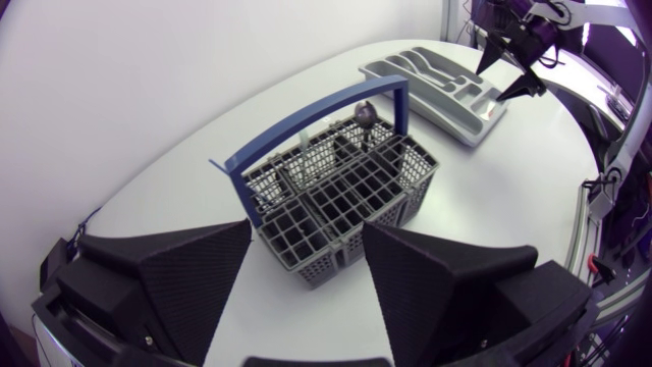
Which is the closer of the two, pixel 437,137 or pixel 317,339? pixel 317,339
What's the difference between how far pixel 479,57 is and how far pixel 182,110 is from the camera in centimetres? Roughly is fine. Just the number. 13
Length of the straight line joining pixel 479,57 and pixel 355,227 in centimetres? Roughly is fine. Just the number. 91
